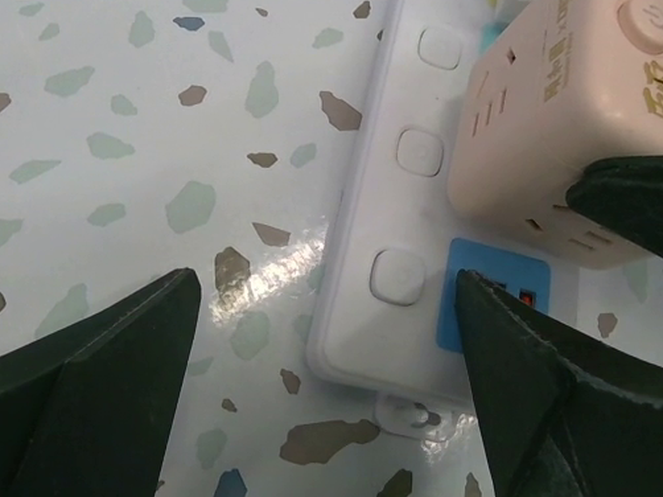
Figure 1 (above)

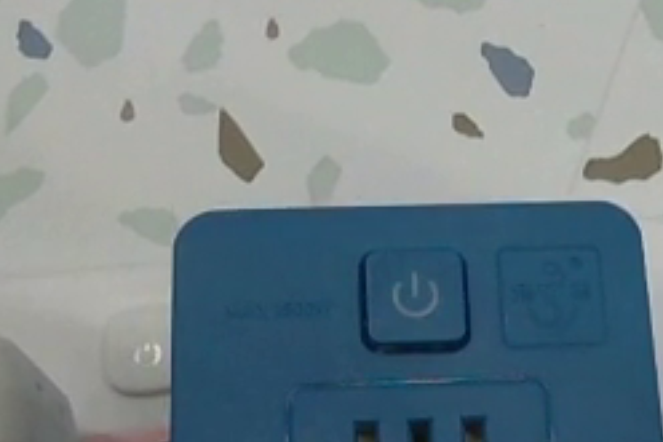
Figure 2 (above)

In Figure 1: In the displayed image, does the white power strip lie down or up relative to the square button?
down
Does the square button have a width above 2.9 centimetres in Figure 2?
nope
